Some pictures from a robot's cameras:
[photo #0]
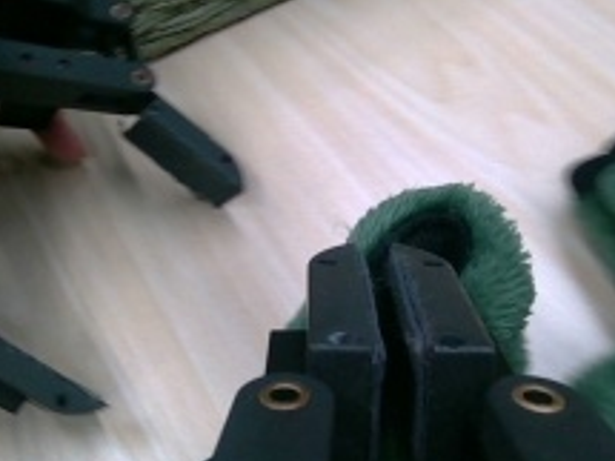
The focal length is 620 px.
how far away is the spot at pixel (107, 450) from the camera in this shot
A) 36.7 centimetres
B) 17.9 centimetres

B) 17.9 centimetres

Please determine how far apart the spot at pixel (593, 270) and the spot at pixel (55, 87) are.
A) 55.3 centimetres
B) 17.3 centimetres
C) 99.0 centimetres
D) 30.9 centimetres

B) 17.3 centimetres

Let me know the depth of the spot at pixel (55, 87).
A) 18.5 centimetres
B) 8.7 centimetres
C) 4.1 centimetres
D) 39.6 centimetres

A) 18.5 centimetres

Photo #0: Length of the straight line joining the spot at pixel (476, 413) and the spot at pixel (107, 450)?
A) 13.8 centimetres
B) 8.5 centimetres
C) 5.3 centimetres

A) 13.8 centimetres

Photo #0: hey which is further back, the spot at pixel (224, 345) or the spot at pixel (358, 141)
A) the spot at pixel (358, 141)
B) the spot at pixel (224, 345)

A) the spot at pixel (358, 141)

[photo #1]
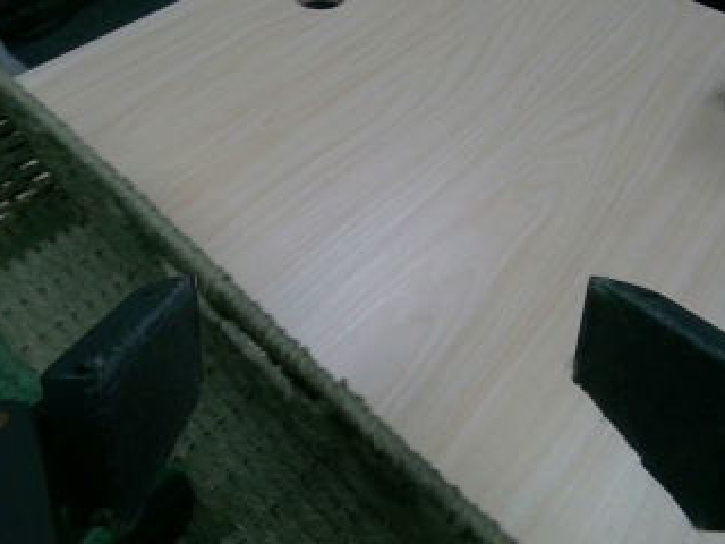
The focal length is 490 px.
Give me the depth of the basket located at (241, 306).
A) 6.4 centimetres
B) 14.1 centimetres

B) 14.1 centimetres

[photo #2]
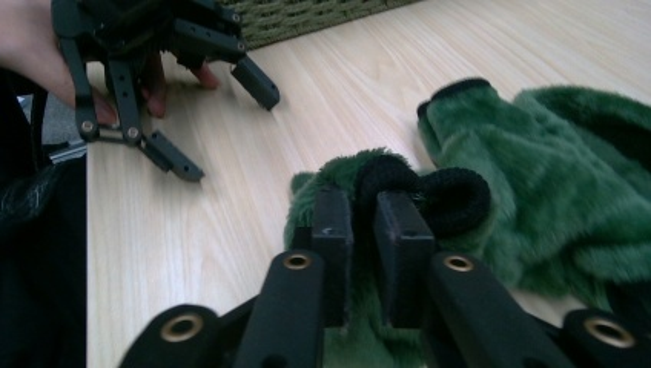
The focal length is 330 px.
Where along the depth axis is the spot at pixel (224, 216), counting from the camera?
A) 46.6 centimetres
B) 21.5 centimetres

B) 21.5 centimetres

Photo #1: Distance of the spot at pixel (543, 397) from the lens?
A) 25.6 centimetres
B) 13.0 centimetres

A) 25.6 centimetres

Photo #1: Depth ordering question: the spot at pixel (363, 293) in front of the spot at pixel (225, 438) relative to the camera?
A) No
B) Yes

A) No

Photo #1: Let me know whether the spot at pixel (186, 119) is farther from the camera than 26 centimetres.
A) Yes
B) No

A) Yes

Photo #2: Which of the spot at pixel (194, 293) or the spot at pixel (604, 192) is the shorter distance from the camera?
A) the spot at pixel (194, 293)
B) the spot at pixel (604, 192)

B) the spot at pixel (604, 192)

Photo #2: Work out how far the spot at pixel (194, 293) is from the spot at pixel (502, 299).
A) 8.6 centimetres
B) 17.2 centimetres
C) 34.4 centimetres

B) 17.2 centimetres

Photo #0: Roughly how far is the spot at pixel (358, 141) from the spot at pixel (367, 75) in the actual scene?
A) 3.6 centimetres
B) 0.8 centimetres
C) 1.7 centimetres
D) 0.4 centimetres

A) 3.6 centimetres

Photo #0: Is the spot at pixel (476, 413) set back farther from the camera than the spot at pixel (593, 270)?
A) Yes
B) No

B) No

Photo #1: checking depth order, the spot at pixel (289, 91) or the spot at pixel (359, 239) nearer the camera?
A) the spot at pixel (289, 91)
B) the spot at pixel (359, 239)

B) the spot at pixel (359, 239)

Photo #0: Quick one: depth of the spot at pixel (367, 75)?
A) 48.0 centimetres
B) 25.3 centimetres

B) 25.3 centimetres

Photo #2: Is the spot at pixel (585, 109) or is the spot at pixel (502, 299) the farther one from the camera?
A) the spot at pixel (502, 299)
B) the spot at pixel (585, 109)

B) the spot at pixel (585, 109)

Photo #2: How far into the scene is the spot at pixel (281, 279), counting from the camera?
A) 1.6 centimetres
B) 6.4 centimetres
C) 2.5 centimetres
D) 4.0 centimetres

B) 6.4 centimetres

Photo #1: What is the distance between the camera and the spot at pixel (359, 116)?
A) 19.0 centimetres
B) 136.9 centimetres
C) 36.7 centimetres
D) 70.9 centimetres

C) 36.7 centimetres

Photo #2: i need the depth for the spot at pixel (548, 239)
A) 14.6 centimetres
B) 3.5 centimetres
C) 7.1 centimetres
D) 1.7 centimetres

A) 14.6 centimetres

